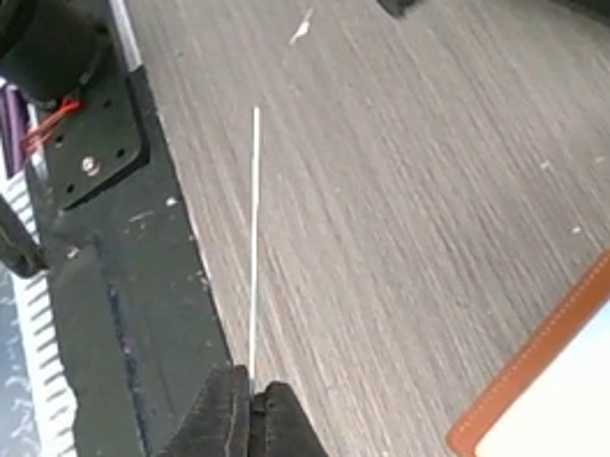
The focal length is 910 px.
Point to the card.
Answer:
(253, 227)

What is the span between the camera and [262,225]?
1.530 ft

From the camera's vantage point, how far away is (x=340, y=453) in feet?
1.31

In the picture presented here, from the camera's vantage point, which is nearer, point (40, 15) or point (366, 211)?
point (366, 211)

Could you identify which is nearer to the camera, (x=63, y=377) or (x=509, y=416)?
(x=509, y=416)

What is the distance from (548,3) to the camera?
428 millimetres

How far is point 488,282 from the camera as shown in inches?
15.48

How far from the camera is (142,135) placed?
52.8 centimetres

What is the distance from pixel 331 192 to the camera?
45.1cm

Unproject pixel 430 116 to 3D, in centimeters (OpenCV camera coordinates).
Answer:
(5.9, -5.3, 43.8)

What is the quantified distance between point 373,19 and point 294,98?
0.06 m

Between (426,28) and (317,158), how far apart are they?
83mm

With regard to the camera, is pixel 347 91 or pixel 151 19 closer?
pixel 347 91

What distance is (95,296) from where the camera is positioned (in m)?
0.50

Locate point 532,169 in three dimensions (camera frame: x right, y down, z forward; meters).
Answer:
(0.099, -0.025, 0.402)

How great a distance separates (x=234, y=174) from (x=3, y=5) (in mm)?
151

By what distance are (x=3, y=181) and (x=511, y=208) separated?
0.34m

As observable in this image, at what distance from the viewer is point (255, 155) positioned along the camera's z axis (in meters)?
0.48
